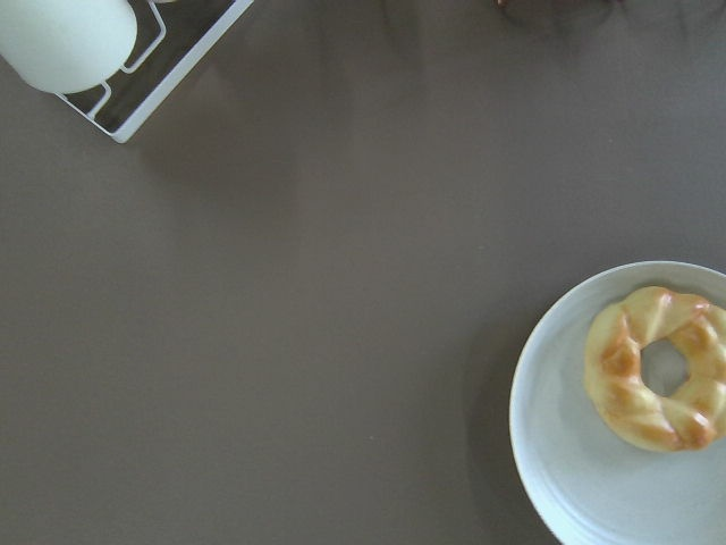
[request] Give the depth of the spot at (23, 69) relative to the camera. In centimetres, please. Tell me briefly.
[reply] Around 28.3cm.
[request] Estimate the distance from the camera to the spot at (345, 442). In centimetres, please. Tell me briefly.
[reply] About 34.6cm from the camera.
[request] What is the depth value of the spot at (190, 450)? In centimetres, please. Tell me briefly.
[reply] It's 34.6cm away.
[request] What's the distance to the spot at (168, 17) from the camera position? In centimetres, please. Tell me briefly.
[reply] 39.1cm.
[request] i need the depth for the spot at (209, 461)
In centimetres, please. Tell me briefly.
[reply] About 34.5cm from the camera.
[request] Guess how far the spot at (640, 290) is from the lens. In centimetres, please. Tell me briefly.
[reply] Estimated at 34.6cm.
[request] Please estimate how far the spot at (640, 290) lies from the spot at (23, 69). In centimetres, please. Tell me briefly.
[reply] It's about 39.0cm.
[request] What's the depth of the spot at (34, 283) in this frame? In centimetres, please. Tell me briefly.
[reply] Around 36.4cm.
